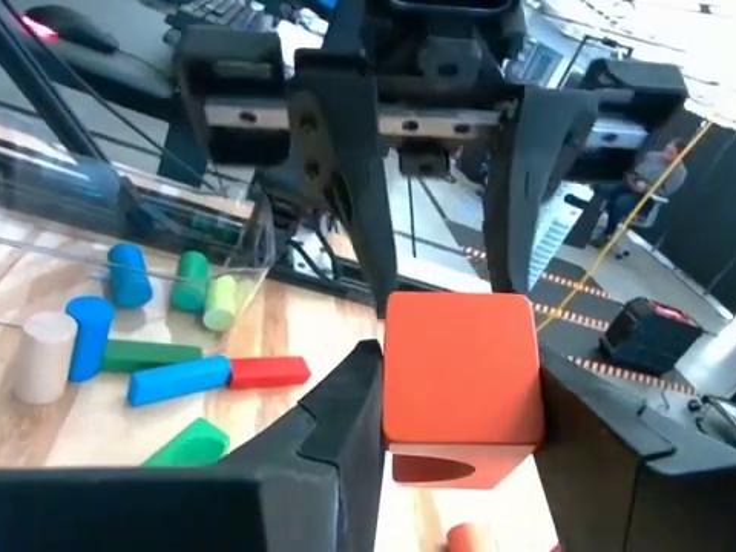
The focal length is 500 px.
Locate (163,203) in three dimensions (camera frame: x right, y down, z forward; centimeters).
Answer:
(-23.2, -8.3, 58.6)

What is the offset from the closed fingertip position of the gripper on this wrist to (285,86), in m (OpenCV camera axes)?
(-0.050, -0.090, 0.081)

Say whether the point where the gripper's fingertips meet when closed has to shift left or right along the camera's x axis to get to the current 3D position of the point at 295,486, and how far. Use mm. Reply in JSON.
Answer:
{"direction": "left", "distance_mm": 27}

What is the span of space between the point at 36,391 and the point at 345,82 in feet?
1.05

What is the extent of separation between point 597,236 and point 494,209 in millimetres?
4635

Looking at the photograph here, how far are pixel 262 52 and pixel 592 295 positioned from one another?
12.341 feet

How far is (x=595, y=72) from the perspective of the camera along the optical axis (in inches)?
7.10

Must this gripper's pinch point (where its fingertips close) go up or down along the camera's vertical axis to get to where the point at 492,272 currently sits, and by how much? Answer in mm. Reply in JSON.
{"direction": "up", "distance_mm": 21}

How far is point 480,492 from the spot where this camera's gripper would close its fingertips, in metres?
0.40

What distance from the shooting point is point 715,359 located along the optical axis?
3.37 metres

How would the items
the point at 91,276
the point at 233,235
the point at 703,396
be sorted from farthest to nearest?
the point at 703,396
the point at 233,235
the point at 91,276

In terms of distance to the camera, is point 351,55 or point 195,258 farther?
point 195,258

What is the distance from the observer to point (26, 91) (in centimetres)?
46.9

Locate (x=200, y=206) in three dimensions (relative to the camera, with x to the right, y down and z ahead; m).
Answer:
(-0.203, -0.085, 0.625)

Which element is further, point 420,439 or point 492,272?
point 492,272

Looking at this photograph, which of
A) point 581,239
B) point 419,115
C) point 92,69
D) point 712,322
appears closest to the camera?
point 419,115

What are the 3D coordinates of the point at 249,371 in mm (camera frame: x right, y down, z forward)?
(-103, 84, 446)

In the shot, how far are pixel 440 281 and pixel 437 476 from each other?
65.9cm

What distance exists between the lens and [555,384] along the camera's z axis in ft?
0.27

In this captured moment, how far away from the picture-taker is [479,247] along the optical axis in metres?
3.52

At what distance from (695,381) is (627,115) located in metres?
3.46

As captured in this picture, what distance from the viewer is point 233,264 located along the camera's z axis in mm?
568

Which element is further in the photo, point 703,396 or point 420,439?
point 703,396

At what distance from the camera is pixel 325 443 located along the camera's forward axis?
6.4 cm

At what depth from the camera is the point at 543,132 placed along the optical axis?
0.569ft

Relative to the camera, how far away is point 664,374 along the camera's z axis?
290.4cm

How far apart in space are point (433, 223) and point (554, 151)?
11.228 ft
